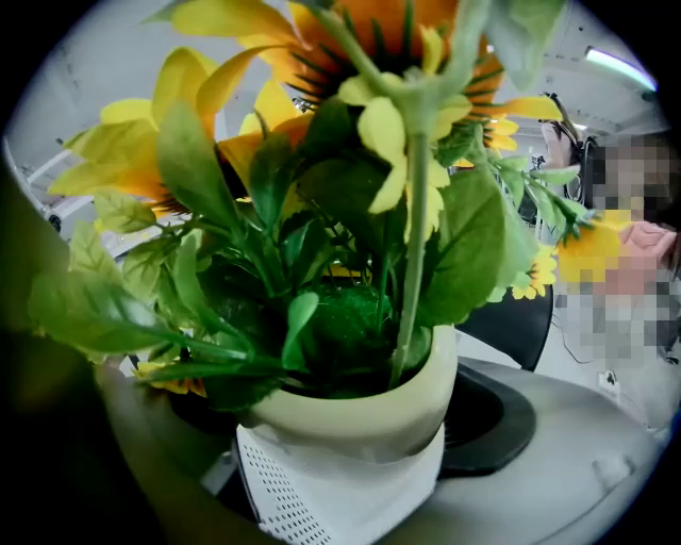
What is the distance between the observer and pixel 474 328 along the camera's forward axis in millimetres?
175
